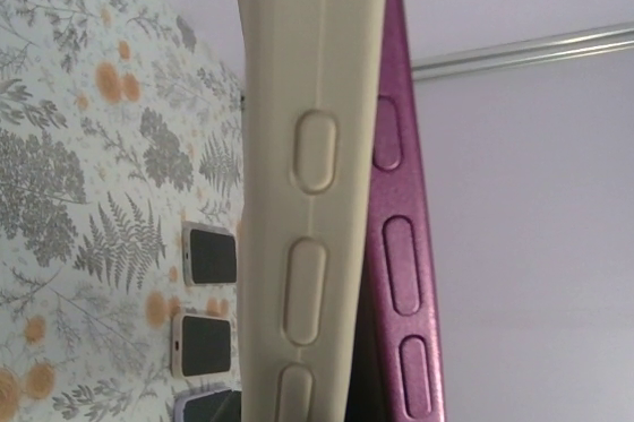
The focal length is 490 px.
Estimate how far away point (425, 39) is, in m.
0.733
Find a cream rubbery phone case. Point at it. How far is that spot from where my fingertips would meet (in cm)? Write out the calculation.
Where the fingertips would meet: pixel (283, 416), depth ≈ 9.5 cm
Cream rubbery phone case: pixel (313, 9), depth ≈ 4.2 cm
Ahead = object depth − fingertip depth = 4.2 − 9.5 = -5.3 cm
Right of the fingertips ≈ 0.2 cm
Down from the fingertips ≈ -5.4 cm
Total distance = √(ahead² + right² + down²) = √((-5.3)² + 0.2² + (-5.4)²) = 7.6 cm
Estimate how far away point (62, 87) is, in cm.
41.8
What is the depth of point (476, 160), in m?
0.782
